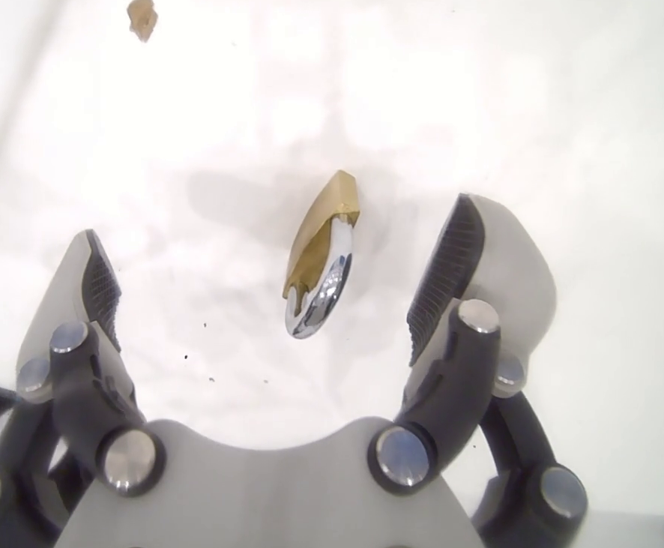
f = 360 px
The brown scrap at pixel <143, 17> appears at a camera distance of 106 millimeters.
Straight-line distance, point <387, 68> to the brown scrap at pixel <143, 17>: 89 millimeters.
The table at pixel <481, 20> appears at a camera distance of 111 millimeters.
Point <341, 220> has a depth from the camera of 115 millimeters.
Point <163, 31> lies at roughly 109 millimeters from the camera.
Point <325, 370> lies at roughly 203 millimeters from the camera.
